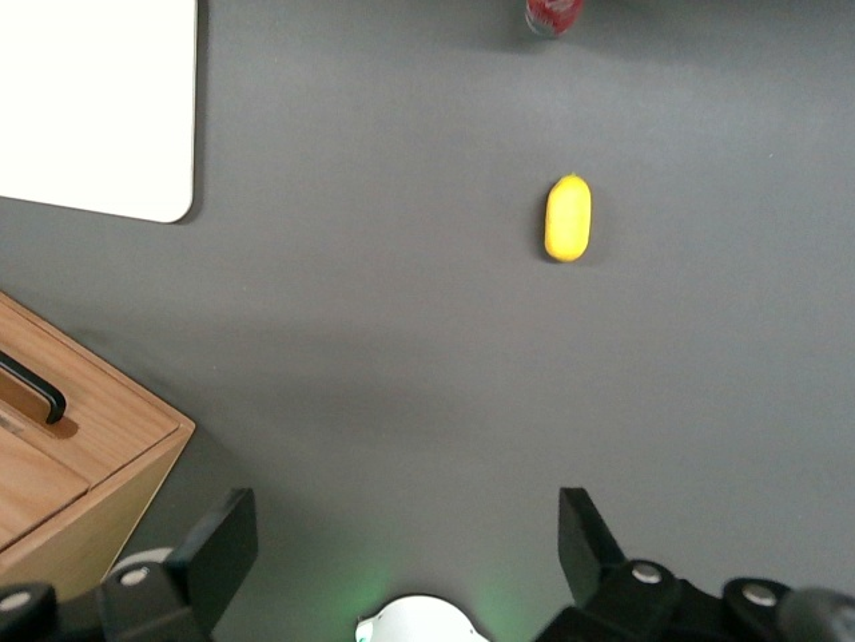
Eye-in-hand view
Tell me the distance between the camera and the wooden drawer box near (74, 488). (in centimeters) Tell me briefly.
Close to 47.9 cm.
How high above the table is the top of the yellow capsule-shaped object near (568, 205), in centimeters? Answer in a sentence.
Its top is 4.9 cm up.
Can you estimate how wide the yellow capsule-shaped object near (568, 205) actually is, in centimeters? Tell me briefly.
Somewhere near 4.2 cm.
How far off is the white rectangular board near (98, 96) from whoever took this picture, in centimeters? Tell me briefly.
Depth: 56.7 cm.
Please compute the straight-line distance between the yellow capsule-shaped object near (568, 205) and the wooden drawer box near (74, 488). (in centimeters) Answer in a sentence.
I get 54.4 cm.
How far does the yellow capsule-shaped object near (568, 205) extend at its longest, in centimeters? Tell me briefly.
About 8.4 cm.
